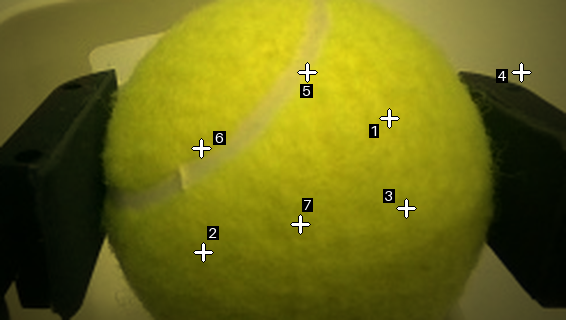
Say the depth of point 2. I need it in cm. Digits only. 7.5
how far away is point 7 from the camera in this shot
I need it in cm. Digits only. 7.2
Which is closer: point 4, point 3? point 3
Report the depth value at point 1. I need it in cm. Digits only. 7.4
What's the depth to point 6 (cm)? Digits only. 7.5
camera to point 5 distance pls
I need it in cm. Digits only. 7.3
